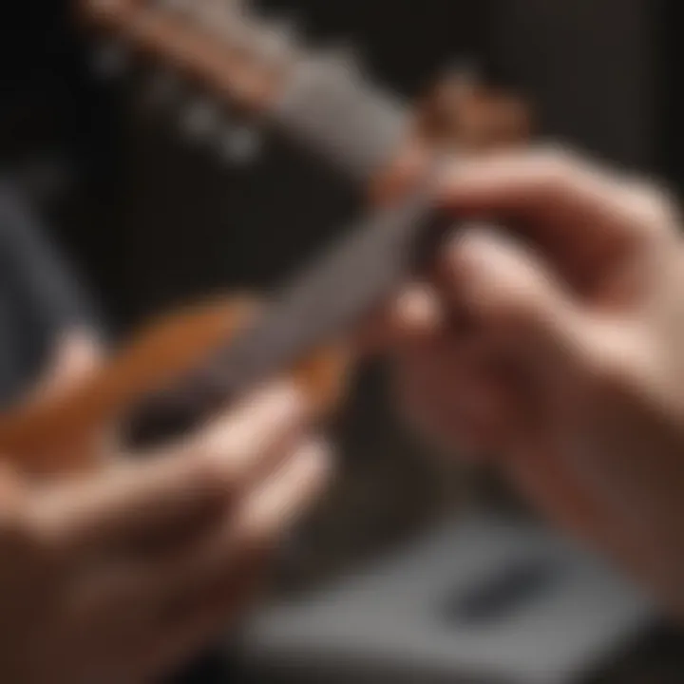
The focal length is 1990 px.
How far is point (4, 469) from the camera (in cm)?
82.7
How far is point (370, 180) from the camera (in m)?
0.852
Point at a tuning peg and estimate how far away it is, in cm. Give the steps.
Position in the image: (240, 144)
Edge pixels: (218, 146), (262, 142)
Apparent size = sqrt((262 - 218)^2 + (146 - 142)^2) = 44 px
Physical size: about 1.9 cm
Depth = focal length * physical size / apparent size = 1990 * 1.9 / 44 = 85.9 cm
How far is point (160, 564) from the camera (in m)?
0.871
